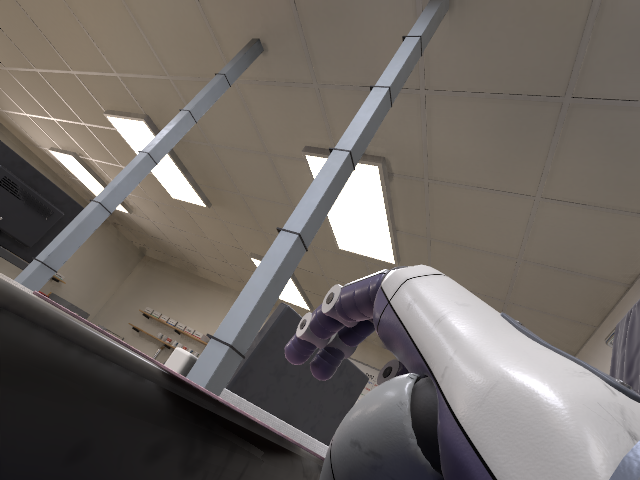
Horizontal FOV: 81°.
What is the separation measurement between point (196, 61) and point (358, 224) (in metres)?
1.628

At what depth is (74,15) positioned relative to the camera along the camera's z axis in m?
2.653

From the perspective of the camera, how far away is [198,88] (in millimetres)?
2670

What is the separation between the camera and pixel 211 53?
7.658 ft

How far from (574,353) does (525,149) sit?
224.5cm

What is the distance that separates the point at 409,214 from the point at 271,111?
1.201 m

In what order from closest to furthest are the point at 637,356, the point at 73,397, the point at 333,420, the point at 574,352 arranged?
the point at 73,397, the point at 637,356, the point at 333,420, the point at 574,352

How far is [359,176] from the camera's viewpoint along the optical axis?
2.520 metres

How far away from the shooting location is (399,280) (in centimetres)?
12.9

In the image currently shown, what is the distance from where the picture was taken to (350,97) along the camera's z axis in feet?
6.919

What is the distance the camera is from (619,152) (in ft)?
5.462

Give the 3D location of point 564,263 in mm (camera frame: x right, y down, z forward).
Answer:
(1554, 149, 2377)

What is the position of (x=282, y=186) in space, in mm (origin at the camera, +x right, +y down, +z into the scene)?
(-321, -457, 3199)

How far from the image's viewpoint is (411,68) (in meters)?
1.305

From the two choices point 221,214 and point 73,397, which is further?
point 221,214

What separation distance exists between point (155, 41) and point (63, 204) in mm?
1287

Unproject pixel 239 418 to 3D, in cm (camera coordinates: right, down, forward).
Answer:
(-4.9, 10.8, 22.7)

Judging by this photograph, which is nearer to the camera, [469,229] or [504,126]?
[504,126]

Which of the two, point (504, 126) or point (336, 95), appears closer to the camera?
point (504, 126)

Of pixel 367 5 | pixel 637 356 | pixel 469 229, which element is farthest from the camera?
pixel 469 229

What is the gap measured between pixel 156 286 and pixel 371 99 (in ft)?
23.554

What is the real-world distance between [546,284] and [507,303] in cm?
46.7

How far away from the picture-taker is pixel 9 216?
1.740 m
